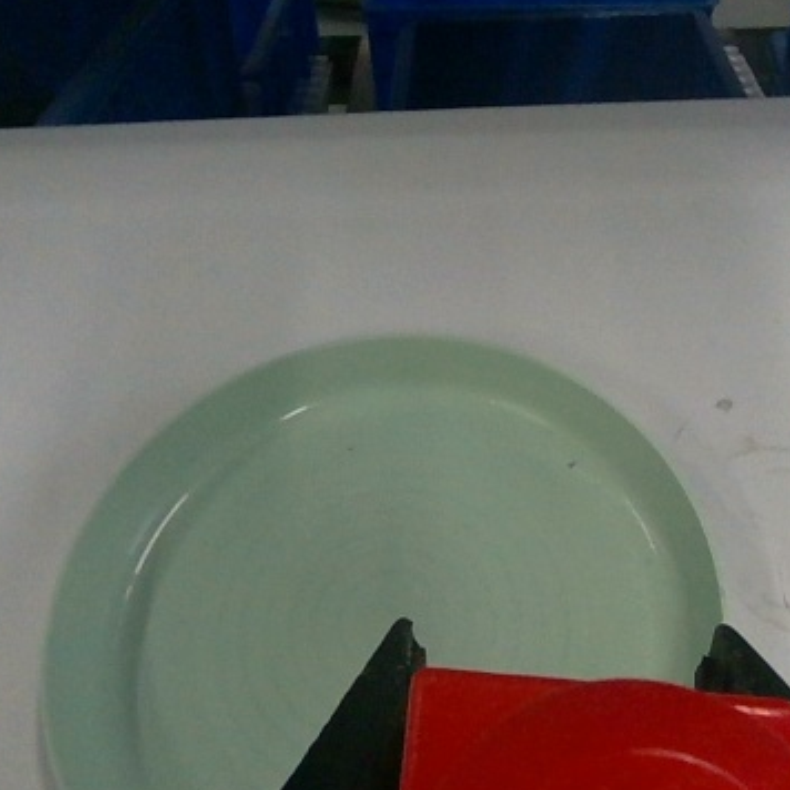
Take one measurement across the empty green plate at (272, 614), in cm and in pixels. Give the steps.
True size ≈ 18.5 cm
Edge pixels: (42, 719), (651, 444)
Apparent size = √((651 - 42)² + (719 - 444)²) = 668 px
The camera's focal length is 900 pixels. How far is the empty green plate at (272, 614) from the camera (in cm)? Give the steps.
Distance = focal length · true size / apparent size = 900 · 18.5 / 668 = 24.9 cm
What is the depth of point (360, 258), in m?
0.347
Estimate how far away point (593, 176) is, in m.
0.377
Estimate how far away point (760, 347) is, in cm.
32.0
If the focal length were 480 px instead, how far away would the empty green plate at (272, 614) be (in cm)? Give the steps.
Distance = focal length · true size / apparent size = 480 · 18.5 / 668 = 13.3 cm
